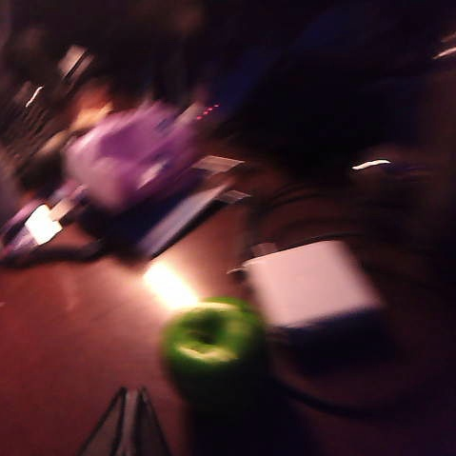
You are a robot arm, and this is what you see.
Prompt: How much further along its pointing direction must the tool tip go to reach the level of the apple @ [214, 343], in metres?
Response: Approx. 0.143 metres.

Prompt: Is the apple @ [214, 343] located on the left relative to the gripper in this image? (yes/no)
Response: no

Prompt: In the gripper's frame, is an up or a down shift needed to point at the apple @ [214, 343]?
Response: Down.

